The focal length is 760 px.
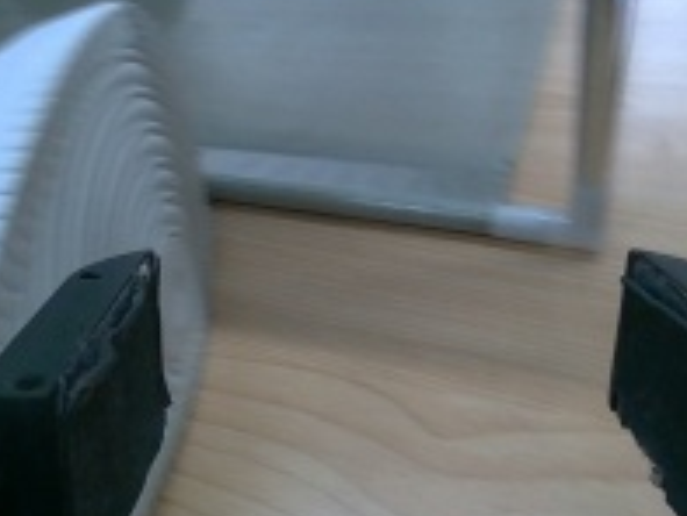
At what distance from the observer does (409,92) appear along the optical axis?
0.319m

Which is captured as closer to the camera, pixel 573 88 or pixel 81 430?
pixel 81 430

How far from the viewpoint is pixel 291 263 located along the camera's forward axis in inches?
10.24

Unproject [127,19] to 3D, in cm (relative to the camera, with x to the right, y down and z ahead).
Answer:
(-5.7, -6.3, 19.9)

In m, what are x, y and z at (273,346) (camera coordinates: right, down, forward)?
(-0.022, 0.028, 0.236)

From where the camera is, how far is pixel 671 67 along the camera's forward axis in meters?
0.309

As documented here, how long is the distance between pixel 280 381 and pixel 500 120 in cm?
14.0

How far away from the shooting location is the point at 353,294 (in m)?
0.246

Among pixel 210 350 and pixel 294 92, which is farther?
pixel 294 92

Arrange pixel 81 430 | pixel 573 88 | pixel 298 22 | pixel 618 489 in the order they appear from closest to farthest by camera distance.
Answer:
1. pixel 81 430
2. pixel 618 489
3. pixel 573 88
4. pixel 298 22

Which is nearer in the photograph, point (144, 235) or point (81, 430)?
point (81, 430)

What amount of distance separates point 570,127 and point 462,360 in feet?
0.381

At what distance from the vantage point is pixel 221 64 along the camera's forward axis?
356mm

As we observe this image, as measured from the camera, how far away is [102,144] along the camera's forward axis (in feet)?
0.574

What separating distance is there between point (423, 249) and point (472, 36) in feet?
0.440

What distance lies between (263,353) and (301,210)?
0.065 m

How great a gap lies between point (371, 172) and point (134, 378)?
203 millimetres

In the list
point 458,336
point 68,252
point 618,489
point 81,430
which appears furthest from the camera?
point 458,336

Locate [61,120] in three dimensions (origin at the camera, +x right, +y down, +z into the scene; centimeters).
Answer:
(-6.0, -2.9, 15.8)

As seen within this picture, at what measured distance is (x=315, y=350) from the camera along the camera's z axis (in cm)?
23.2

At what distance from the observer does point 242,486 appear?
0.668 ft

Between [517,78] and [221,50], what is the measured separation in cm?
14.2

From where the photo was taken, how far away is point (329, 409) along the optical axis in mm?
217
